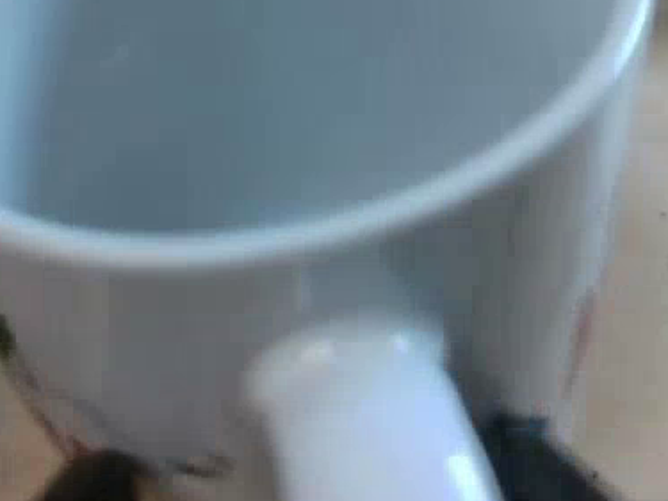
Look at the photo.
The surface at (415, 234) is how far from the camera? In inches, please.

3.8

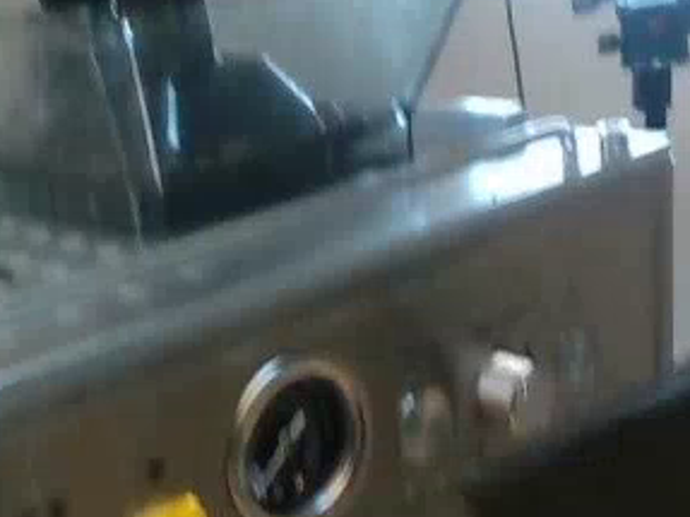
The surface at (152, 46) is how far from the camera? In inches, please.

14.8

